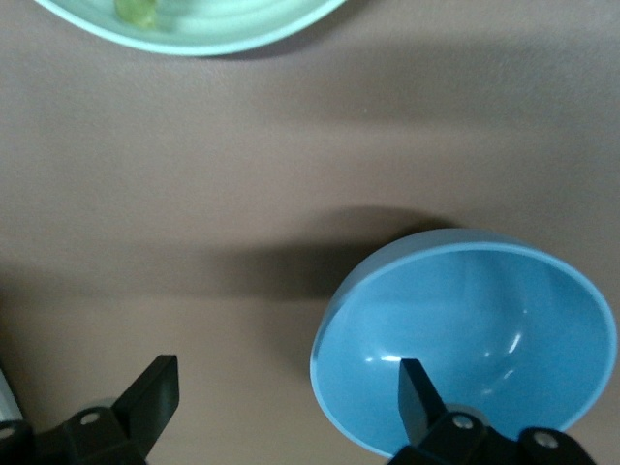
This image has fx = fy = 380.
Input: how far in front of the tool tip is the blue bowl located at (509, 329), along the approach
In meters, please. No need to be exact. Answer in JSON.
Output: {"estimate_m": 0.05}
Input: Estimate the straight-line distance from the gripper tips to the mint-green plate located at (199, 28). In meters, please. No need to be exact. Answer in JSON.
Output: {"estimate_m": 0.15}
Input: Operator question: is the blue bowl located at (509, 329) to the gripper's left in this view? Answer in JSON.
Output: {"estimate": false}
